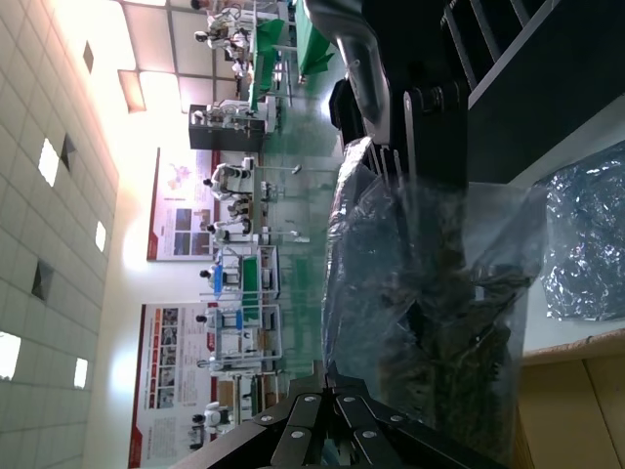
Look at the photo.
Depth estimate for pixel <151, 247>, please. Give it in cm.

774.6 cm

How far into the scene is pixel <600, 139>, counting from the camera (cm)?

40.7 cm

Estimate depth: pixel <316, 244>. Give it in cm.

461.9 cm

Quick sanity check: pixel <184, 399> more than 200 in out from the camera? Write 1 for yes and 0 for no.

1

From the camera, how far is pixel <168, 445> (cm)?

665.2 cm

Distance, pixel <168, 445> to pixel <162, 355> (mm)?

1531 mm

